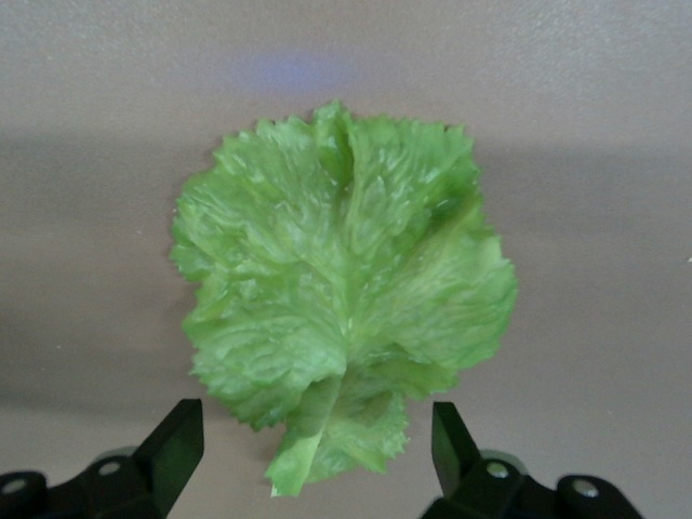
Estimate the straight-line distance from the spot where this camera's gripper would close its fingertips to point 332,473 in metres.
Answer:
0.04

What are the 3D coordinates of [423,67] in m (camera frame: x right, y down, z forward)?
(0.024, -0.063, 0.135)

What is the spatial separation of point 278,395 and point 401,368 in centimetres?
4.8

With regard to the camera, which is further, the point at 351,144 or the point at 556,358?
the point at 556,358

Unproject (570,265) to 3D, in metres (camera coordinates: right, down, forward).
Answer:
(0.088, 0.002, 0.165)

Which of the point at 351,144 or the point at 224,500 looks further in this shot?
the point at 224,500

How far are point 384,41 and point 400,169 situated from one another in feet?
0.13

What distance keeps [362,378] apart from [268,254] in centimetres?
6.0

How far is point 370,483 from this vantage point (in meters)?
0.20

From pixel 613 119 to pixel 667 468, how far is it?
18.6 centimetres

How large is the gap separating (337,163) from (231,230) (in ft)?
0.14

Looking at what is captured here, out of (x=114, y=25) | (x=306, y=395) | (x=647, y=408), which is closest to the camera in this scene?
(x=114, y=25)

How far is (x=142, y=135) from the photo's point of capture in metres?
0.14

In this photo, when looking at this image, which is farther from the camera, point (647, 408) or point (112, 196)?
point (647, 408)

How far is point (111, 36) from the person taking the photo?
0.410 ft

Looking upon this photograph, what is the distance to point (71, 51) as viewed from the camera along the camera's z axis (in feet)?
0.41

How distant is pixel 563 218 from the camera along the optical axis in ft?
0.52

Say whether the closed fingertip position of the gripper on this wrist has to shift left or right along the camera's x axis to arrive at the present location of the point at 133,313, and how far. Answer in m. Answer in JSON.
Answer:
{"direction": "left", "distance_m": 0.072}

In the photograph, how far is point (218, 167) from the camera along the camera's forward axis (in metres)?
0.14

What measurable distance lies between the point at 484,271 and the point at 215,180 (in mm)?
93

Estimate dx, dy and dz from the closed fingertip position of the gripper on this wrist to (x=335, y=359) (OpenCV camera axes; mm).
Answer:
(6, -24, -12)

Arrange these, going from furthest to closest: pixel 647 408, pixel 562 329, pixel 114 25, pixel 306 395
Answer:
pixel 647 408
pixel 562 329
pixel 306 395
pixel 114 25

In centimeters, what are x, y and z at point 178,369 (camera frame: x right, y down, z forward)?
(-7.0, 4.4, 17.1)

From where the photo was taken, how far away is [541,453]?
0.669 feet

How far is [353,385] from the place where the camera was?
16.1 centimetres

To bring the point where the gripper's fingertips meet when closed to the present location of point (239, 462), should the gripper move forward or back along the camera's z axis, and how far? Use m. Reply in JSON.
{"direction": "forward", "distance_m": 0.029}

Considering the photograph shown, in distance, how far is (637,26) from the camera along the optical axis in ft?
0.44
